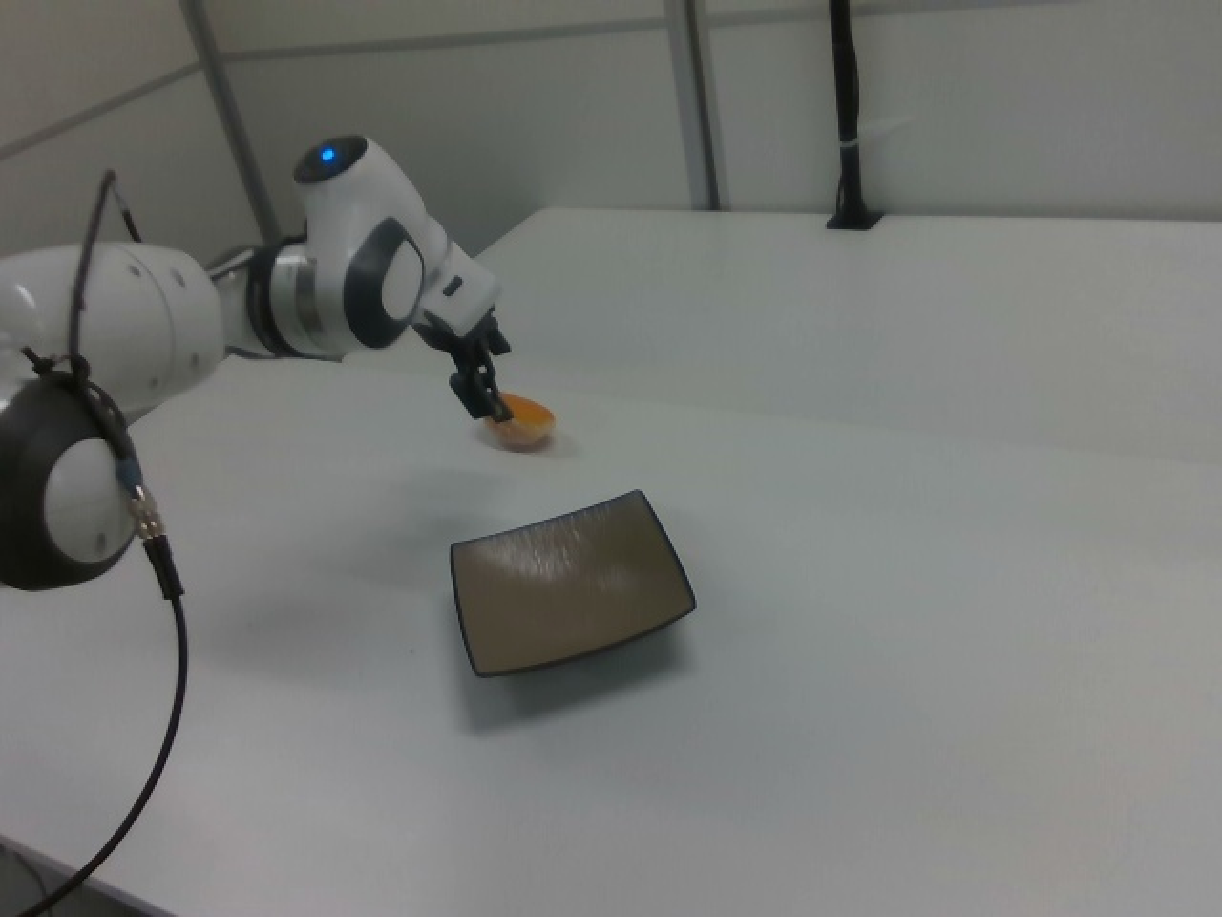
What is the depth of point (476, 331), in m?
1.139
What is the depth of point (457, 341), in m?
1.135
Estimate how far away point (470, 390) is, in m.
1.148
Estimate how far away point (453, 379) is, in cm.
114.1
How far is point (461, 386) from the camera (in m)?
1.144
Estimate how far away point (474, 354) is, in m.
1.160
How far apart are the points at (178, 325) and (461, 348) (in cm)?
41.7
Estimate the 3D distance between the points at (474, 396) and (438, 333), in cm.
7.4
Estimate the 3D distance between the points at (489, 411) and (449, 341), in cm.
8.6
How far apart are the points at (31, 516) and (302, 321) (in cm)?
39.8
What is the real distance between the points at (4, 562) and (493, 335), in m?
0.698
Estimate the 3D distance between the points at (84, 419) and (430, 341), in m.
0.521
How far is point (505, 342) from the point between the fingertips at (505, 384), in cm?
4.8
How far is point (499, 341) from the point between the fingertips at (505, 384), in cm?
4.9
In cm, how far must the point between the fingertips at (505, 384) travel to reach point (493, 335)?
5.5
